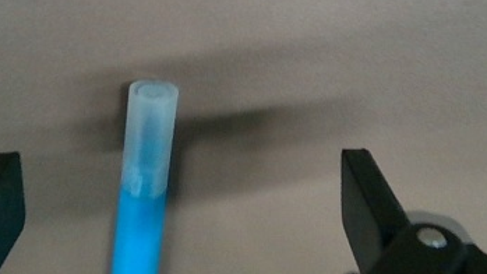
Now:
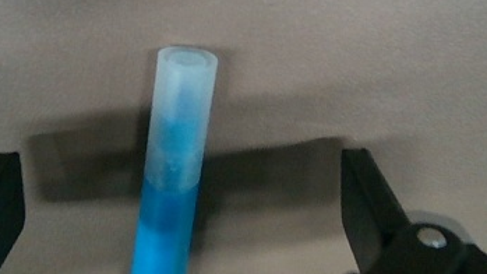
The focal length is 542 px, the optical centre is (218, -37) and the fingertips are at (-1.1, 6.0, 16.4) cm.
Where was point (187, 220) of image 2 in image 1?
[158, 221]
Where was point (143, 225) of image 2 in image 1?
[121, 227]
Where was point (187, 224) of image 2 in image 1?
[158, 224]
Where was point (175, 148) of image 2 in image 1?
[145, 165]
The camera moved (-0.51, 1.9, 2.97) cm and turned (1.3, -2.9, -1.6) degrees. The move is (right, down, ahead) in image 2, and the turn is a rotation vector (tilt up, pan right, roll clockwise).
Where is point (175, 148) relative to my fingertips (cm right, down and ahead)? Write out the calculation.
Match in image 1: (145, 165)
Lens distortion: small
Corrected for the turn = (145, 165) rotated by (-1.3, 2.9, 1.6) degrees = (166, 176)
Shift in y = 176 - 148 = 28 px
Pixels from centre = 176 - (-37) = 213 px
Depth = (focal length · move down - pixels from centre · move ahead) / shift = (542 · 1.9 - 213 · 2.97) / 28 = (1029.8 - 632.61) / 28 = 397.19 / 28 = 14.2 cm
Right of the camera = (x - centre x) · depth / focal length = (175 - 218) · 14.2 / 542 = -1.1 cm
Down from the camera = (y - centre y) · depth / focal length = (148 - (-37)) · 14.2 / 542 = 4.8 cm
Offset = (right, down, depth) - fingertips = (-1.1, 4.8, 14.2) - (-1.1, 6.0, 16.4) = (0.0, -1.2, -2.2) cm
Between the fingers? maybe
